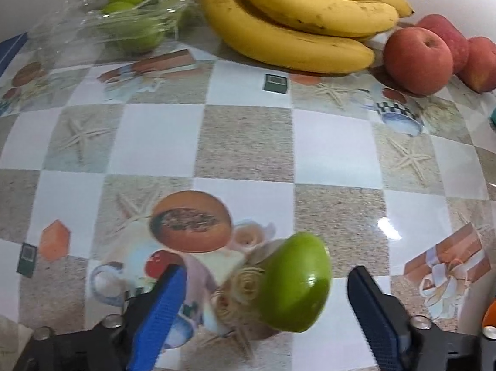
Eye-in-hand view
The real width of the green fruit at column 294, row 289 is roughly 3.5 cm.
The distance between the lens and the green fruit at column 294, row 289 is 12.3 cm.
